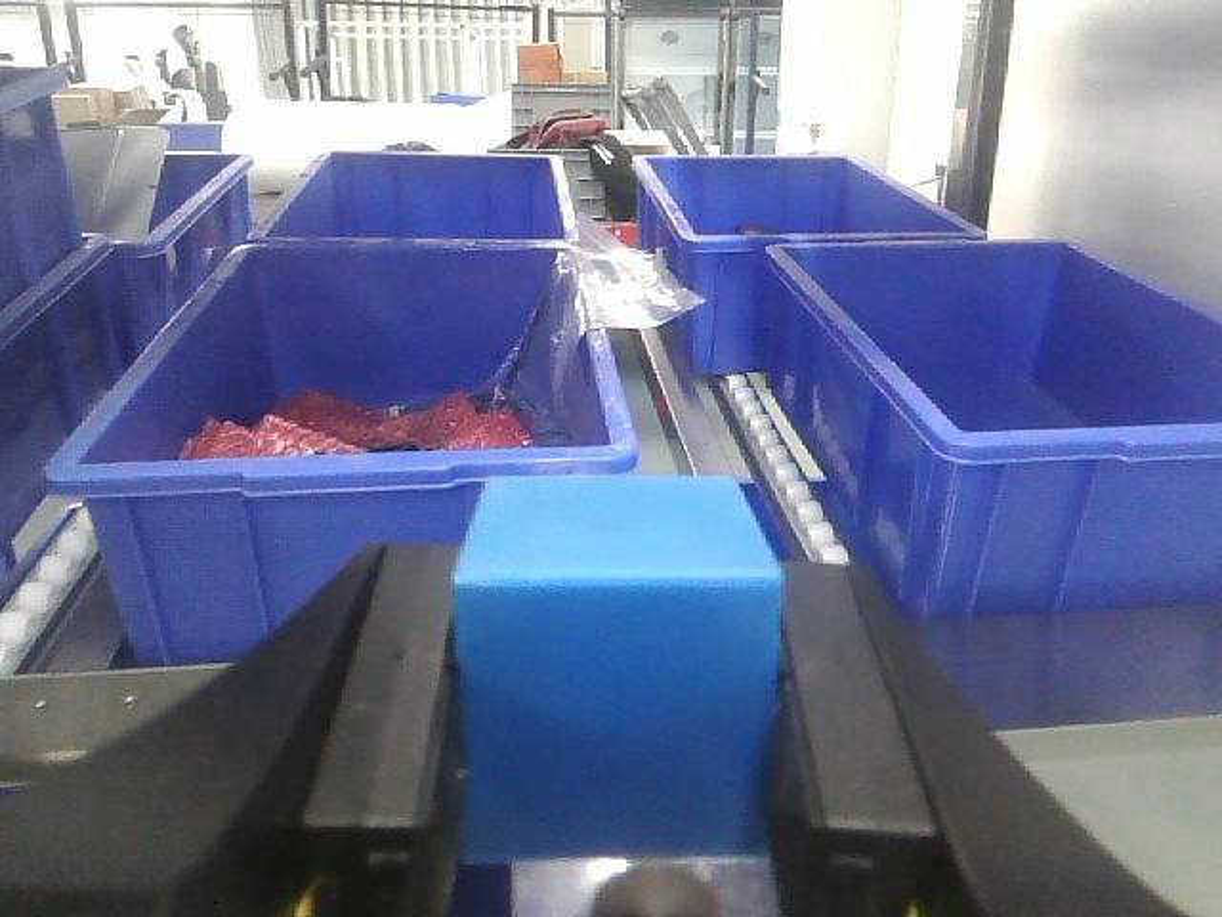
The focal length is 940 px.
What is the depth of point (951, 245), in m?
0.989
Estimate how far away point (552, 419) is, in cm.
86.4
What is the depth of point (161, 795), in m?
0.068
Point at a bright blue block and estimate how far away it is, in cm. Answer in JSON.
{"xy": [617, 700], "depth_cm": 9.6}
